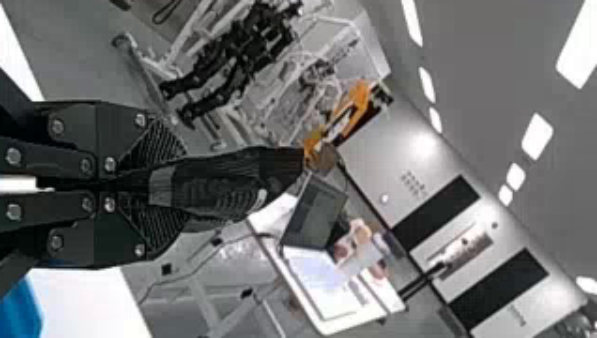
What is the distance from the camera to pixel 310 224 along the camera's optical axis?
4.206 feet

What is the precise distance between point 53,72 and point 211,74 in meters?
1.169

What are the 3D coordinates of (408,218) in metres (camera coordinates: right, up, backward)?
(2.219, -1.010, -8.100)

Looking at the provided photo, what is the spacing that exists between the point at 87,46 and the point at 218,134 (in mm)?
1345

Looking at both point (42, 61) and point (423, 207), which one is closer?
point (42, 61)

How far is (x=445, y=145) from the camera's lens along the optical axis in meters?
7.956

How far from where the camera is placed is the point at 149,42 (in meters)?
4.403

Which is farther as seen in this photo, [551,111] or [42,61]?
[551,111]

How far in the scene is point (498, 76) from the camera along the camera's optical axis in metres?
4.610

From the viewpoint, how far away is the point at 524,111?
4.686 m

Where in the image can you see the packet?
(243,183)

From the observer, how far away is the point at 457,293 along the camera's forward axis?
8.118m

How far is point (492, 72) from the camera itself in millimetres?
4664

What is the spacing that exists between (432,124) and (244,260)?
20.155 feet

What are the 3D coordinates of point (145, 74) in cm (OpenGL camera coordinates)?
(-124.1, 76.9, -339.8)

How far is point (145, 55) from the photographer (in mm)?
3689

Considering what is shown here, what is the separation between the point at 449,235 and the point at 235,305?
6.757m
